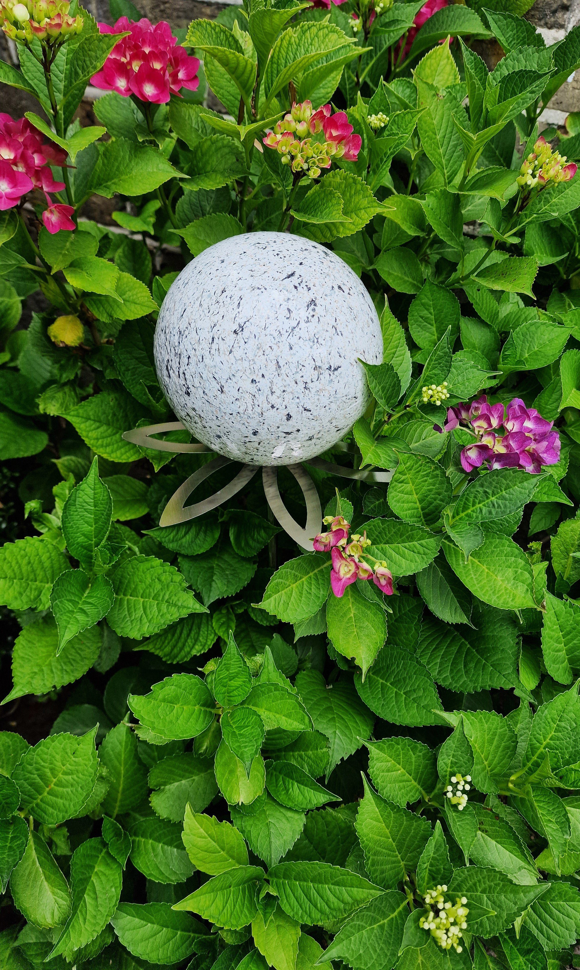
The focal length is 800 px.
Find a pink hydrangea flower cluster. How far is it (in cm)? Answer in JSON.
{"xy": [509, 445], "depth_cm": 75.3}
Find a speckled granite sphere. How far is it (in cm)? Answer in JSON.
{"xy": [268, 347], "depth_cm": 62.9}
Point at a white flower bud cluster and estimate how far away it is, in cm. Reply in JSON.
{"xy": [444, 919], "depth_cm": 61.9}
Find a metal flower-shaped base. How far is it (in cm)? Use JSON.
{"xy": [243, 477], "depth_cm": 77.4}
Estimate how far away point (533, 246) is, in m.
0.866
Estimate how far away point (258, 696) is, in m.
0.693
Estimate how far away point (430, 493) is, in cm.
71.6
